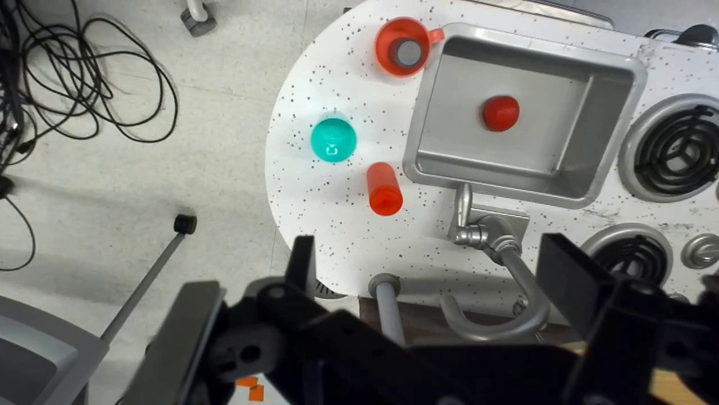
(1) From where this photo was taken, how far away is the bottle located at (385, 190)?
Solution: That's 41.8 centimetres.
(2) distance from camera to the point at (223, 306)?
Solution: The point at (223, 306) sits about 10.9 centimetres away.
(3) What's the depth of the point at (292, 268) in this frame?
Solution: That's 12.9 centimetres.
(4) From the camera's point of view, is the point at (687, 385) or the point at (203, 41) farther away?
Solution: The point at (203, 41) is farther.
